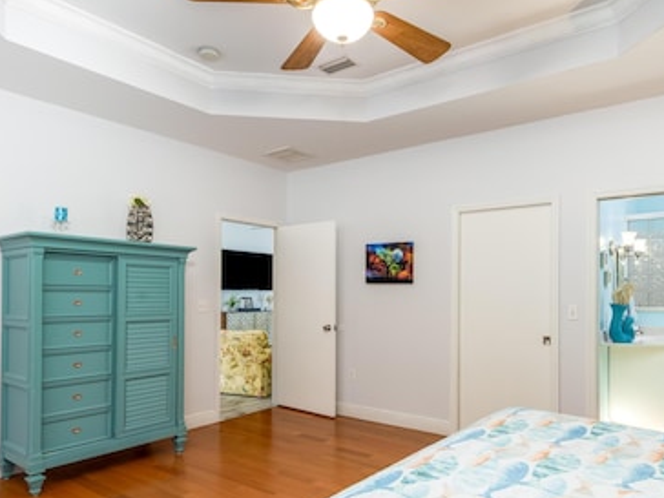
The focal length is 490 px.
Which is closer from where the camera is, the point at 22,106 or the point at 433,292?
the point at 22,106

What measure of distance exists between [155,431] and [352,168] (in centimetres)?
305

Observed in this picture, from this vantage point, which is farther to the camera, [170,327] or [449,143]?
[449,143]

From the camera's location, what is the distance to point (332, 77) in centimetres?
378

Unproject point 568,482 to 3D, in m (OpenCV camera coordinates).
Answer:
(0.76, 0.75, 1.52)

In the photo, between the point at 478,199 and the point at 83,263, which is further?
the point at 478,199

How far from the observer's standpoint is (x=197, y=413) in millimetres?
4368

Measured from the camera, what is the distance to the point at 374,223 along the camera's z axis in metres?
4.84

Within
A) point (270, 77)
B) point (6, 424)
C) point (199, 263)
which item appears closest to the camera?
point (6, 424)

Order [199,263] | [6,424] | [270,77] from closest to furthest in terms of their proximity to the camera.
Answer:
[6,424], [270,77], [199,263]

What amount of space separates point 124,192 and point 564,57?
3323 mm

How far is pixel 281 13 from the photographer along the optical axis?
2.94m

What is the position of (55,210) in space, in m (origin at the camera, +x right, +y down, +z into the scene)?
(-1.99, -0.26, 3.55)

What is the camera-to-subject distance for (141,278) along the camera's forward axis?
3597mm

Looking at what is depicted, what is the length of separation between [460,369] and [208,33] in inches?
127

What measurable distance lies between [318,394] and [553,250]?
101 inches

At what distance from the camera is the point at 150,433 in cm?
352

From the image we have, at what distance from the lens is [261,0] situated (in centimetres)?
215

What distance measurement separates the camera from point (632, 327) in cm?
433

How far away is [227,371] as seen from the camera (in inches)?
227

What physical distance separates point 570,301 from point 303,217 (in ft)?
9.19

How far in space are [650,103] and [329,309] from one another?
309 centimetres

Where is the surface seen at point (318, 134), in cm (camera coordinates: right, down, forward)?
(-12, -97, 428)
